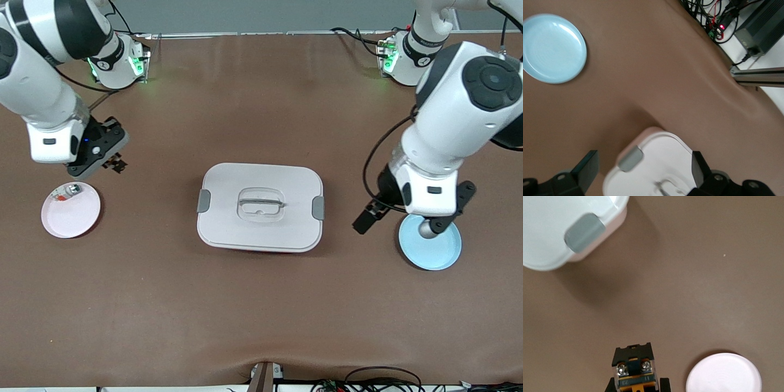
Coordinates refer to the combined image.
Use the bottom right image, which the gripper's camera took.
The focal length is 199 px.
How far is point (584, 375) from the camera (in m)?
0.525
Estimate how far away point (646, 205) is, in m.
0.452
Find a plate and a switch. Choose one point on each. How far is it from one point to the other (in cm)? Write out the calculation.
Plate: at (729, 376), depth ≈ 50.8 cm
Switch: at (635, 372), depth ≈ 13.1 cm
Gap in the image plane ≈ 24.0 cm
Depth gap = 50.8 − 13.1 = 37.7 cm
Distance = √(gap in the image plane² + depth gap²) = √(24.0² + 37.7²) = 44.7 cm
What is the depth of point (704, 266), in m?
0.469
